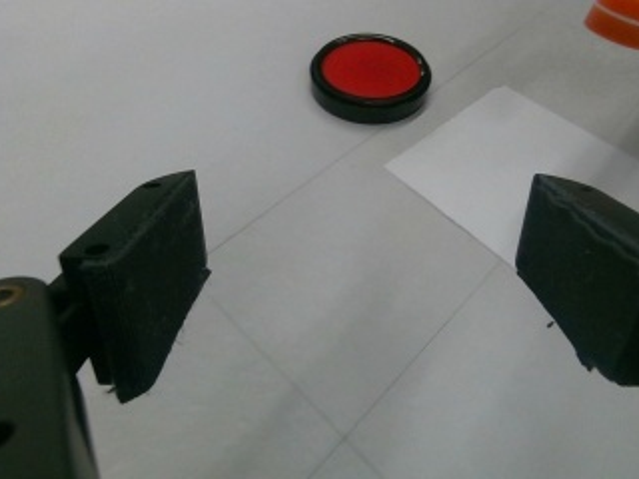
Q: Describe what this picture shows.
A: Two dark gripper fingers reach over a pale surface with thin lines, where there is a round red object with a black rim, a white sheet and part of an orange object at the top right corner.
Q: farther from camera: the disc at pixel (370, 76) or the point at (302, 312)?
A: The disc at pixel (370, 76) is farther.
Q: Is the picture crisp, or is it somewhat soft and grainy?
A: Somewhat soft and grainy
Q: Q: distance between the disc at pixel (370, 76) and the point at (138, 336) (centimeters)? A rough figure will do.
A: roughly 21 cm
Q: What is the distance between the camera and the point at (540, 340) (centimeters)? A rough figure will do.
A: The depth is 16 cm.
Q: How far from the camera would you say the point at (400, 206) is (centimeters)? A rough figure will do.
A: The camera is 20 cm from the point at (400, 206).
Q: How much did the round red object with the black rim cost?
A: I can't tell its price from the photo.
